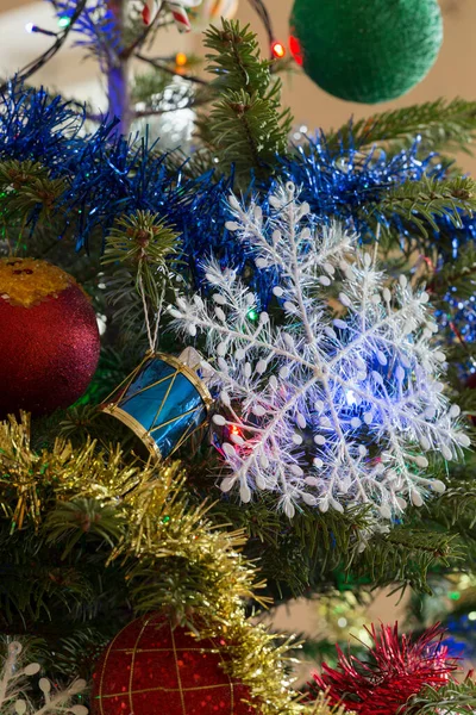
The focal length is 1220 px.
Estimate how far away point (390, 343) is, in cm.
43.6
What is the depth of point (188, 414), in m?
0.41
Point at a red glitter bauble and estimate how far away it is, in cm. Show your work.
Position in the image: (166, 673)
Opposite edges: (98, 665), (249, 690)
Apparent size = sqrt((249 - 98)^2 + (690 - 665)^2) = 153 px
Actual size ≈ 4.7 cm
Distance = focal length * actual size / apparent size = 1220 * 4.7 / 153 = 37.5 cm
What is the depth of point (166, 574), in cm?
36.5
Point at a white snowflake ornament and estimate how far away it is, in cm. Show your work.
Position in the image: (321, 370)
Opposite edges: (233, 198), (390, 517)
Apparent size = sqrt((390 - 233)^2 + (517 - 198)^2) = 356 px
Actual size ≈ 12.6 cm
Distance = focal length * actual size / apparent size = 1220 * 12.6 / 356 = 43.2 cm
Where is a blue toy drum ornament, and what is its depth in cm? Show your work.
Position in the image: (162, 402)
Opposite edges: (136, 434), (199, 355)
Apparent size = sqrt((199 - 136)^2 + (434 - 355)^2) = 101 px
Actual size ≈ 3.4 cm
Distance = focal length * actual size / apparent size = 1220 * 3.4 / 101 = 41.1 cm
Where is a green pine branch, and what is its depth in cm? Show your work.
Position in the image: (244, 104)
Opposite edges: (230, 22), (256, 174)
Apparent size = sqrt((256 - 230)^2 + (174 - 22)^2) = 154 px
Actual size ≈ 5.7 cm
Distance = focal length * actual size / apparent size = 1220 * 5.7 / 154 = 45.2 cm
